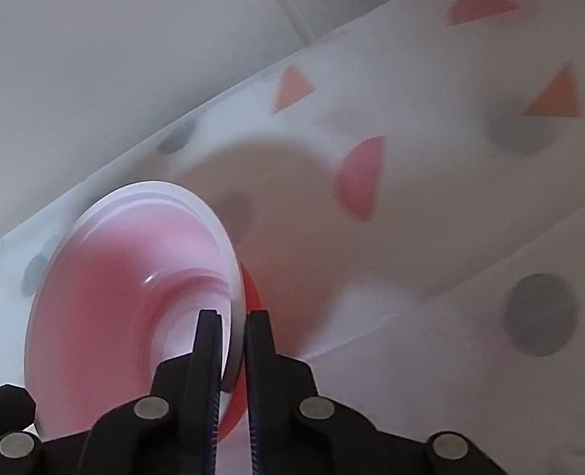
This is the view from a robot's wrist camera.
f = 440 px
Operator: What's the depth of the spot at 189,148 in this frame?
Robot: Roughly 9.2 in.
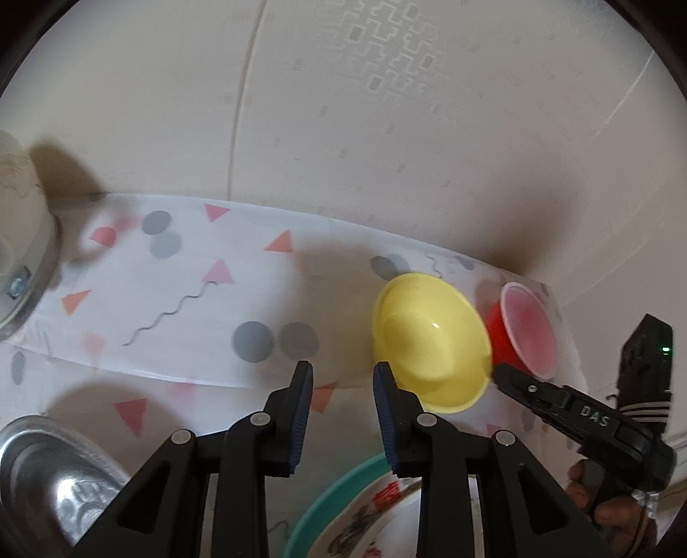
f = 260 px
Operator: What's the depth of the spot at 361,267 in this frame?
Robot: Roughly 9.9 in.
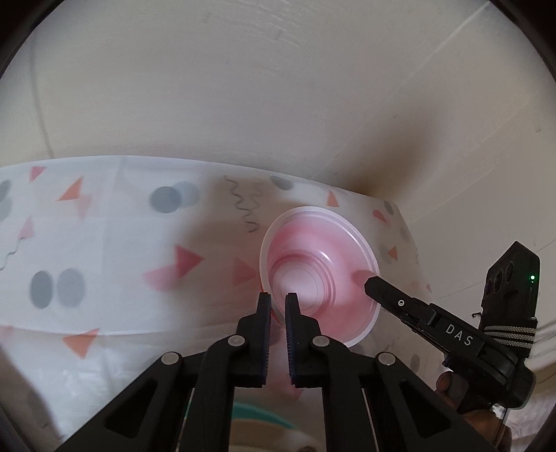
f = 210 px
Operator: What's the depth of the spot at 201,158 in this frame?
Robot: Roughly 9.0 in.
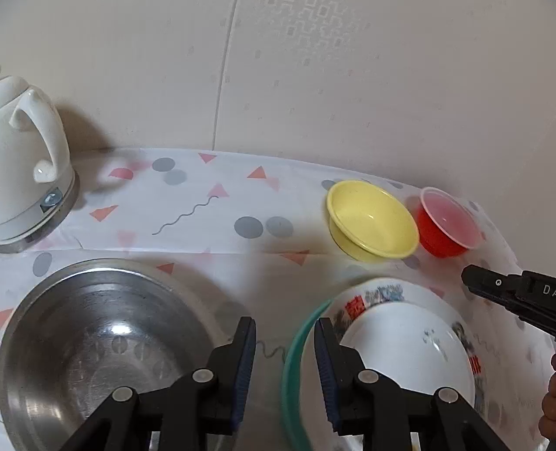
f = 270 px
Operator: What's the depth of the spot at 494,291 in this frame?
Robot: Roughly 5.9 in.
